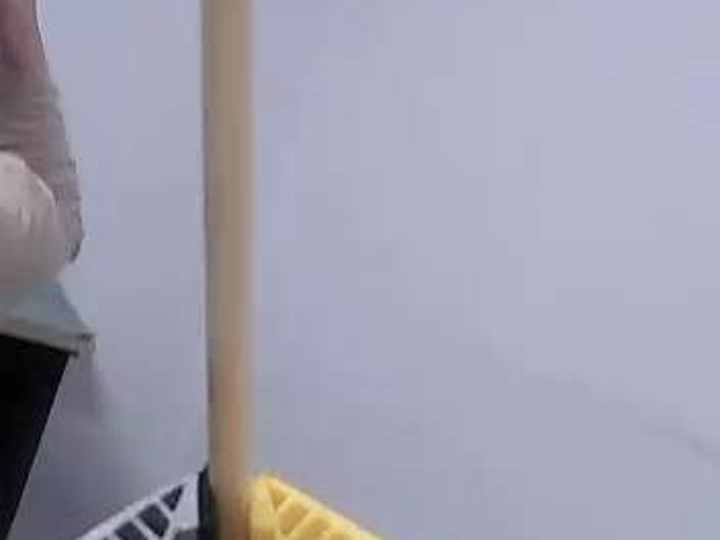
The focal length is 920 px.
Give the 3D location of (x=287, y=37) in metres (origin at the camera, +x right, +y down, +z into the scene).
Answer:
(-0.112, -0.352, 1.430)

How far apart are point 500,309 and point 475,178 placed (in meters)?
0.166

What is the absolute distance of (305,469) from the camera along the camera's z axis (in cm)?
121.0

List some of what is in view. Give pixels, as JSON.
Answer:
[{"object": "stick", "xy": [228, 152]}]

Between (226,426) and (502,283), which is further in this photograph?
(502,283)

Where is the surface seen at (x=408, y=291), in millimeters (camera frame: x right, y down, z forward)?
(58, 26, 1121)

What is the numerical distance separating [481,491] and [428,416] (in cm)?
12.2

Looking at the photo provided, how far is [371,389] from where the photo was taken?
1.142 m

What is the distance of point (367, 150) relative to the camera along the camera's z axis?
1.235 meters

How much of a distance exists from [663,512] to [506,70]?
0.520 meters

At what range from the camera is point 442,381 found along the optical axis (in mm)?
1044

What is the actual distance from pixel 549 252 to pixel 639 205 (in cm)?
10.5

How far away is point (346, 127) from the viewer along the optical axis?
4.190ft

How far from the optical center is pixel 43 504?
1.505 m

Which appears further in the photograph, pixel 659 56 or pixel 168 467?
pixel 168 467

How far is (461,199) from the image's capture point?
1085 mm

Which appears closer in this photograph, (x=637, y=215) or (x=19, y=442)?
(x=637, y=215)

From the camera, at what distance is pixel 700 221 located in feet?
2.779
